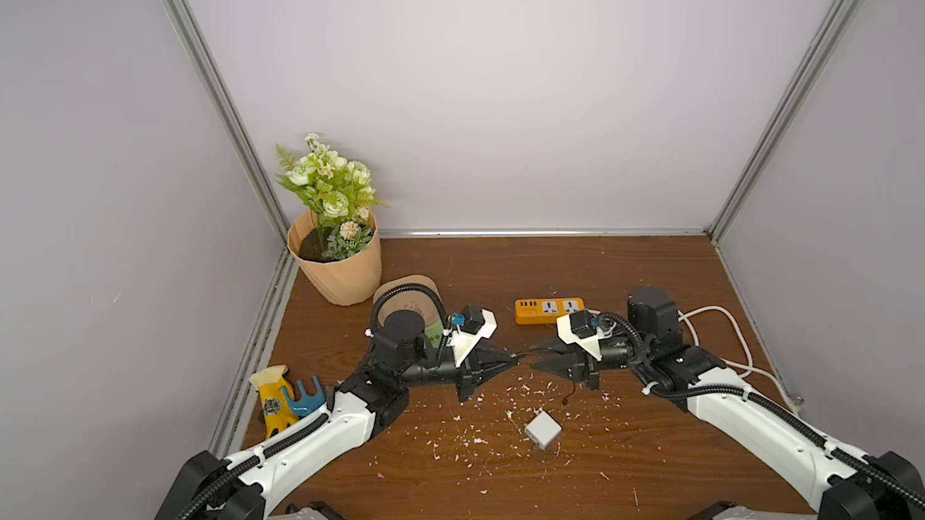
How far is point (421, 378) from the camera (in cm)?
66.9
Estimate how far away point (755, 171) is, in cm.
106.7
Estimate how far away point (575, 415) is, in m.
0.91
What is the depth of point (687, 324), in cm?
103.9
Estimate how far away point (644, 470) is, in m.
0.84
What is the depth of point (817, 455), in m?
0.45
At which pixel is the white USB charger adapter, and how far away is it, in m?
(543, 430), 0.866 m
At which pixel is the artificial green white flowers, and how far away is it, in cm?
(340, 195), 92.7 cm
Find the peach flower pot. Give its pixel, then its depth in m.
(355, 280), 0.988 m
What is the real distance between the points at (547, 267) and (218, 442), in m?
0.84
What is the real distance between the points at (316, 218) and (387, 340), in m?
0.50
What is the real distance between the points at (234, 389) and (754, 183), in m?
1.31
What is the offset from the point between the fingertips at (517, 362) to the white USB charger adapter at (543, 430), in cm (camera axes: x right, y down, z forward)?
6.3, 15.8, 14.3
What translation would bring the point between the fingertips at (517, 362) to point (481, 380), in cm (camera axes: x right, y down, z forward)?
-5.8, 2.5, -1.6
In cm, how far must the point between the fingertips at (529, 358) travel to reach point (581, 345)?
10.7
